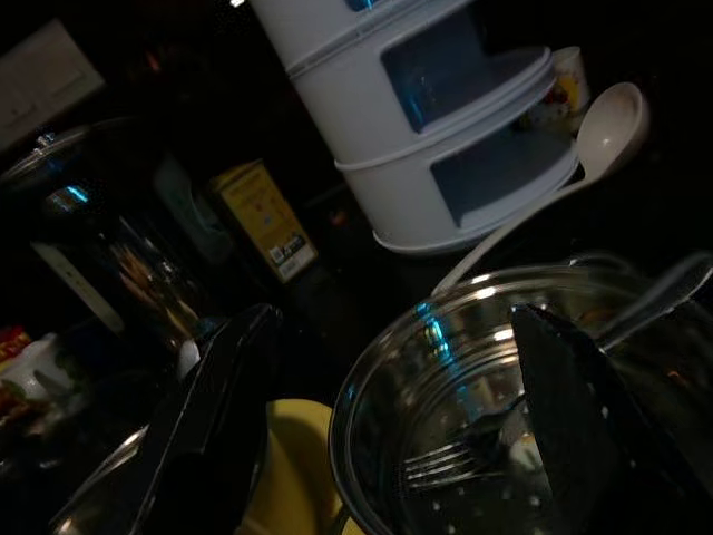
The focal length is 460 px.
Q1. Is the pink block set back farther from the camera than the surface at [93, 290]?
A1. not visible

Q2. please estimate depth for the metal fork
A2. 23.4 cm

